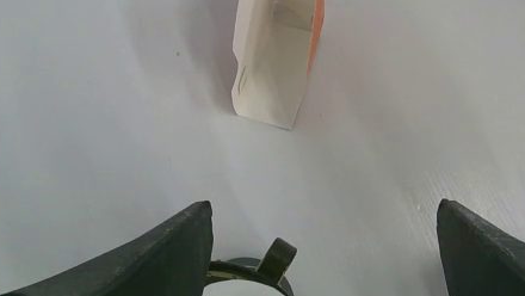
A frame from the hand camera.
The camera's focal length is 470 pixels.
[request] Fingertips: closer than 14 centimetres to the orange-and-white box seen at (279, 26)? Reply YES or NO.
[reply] NO
